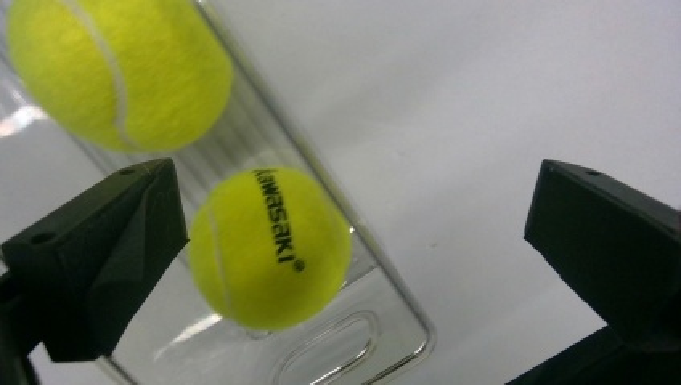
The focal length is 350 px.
Test: the tennis ball near (270, 247) width greater than 3.4 in?

No

Looking at this photo, what's the depth of the tennis ball near (270, 247) in inches?

It's about 4.7 in away.

